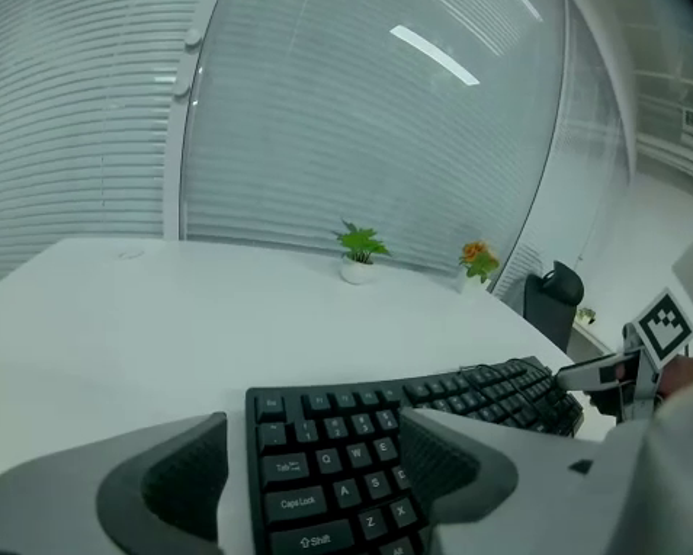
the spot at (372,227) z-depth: 538 millimeters
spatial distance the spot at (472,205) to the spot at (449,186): 144 millimeters
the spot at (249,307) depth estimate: 267 millimeters
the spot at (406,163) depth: 501 millimeters
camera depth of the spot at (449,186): 590 millimeters
